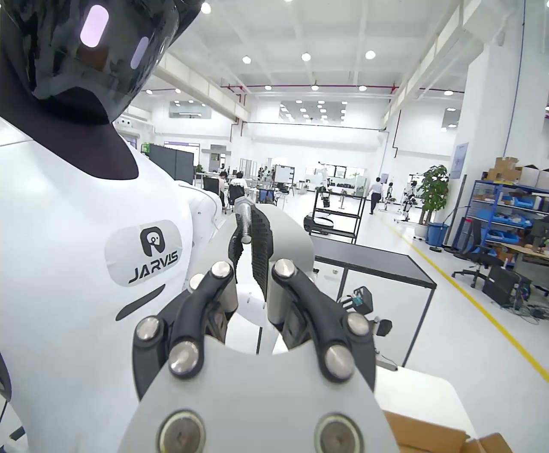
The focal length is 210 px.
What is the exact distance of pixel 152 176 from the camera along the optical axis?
29.1 cm

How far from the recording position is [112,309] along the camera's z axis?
0.210 m

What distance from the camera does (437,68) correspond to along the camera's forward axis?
4.455 meters

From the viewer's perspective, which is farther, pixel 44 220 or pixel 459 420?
pixel 459 420

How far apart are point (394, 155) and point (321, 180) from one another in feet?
7.971

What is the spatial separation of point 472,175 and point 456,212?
0.787m

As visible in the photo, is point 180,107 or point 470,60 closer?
point 470,60

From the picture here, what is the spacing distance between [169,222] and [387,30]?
5.848m

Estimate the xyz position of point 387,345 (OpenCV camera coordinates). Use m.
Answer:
(0.583, 0.606, 0.944)

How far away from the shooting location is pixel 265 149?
724.4 centimetres

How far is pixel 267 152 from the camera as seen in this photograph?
23.736 ft

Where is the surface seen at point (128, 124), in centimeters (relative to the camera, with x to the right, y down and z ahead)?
(-413.2, -280.6, 612.4)

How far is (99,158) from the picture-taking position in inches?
9.13

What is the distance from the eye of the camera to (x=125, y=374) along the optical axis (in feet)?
0.852

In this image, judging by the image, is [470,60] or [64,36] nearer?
[64,36]

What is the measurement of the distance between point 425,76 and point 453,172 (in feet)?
7.544

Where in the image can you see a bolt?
(245,225)

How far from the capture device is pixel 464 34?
3.290 meters
